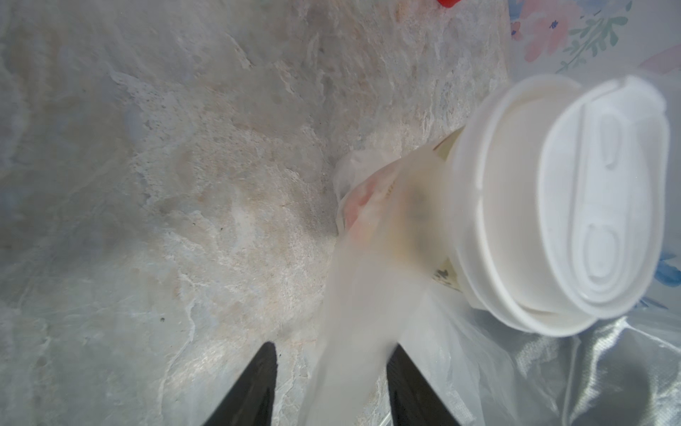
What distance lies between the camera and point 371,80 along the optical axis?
26.4cm

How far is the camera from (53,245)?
128 millimetres

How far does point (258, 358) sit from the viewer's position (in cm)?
8.4

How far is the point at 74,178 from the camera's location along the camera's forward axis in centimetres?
13.2

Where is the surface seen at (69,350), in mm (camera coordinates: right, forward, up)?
(-147, 132, -70)

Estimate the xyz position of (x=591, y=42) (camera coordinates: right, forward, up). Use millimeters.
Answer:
(492, 458, 314)

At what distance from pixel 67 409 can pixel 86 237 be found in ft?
0.295

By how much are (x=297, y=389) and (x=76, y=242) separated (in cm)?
19.2

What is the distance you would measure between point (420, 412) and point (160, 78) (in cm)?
20.9

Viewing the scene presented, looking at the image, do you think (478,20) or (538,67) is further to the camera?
(538,67)

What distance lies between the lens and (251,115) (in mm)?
188

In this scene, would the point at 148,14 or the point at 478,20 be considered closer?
the point at 148,14

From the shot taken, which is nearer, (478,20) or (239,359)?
(239,359)

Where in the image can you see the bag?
[353, 294]

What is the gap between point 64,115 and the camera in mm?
129

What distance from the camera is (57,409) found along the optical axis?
0.130 metres

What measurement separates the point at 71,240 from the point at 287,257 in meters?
0.131

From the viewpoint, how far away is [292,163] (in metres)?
0.209
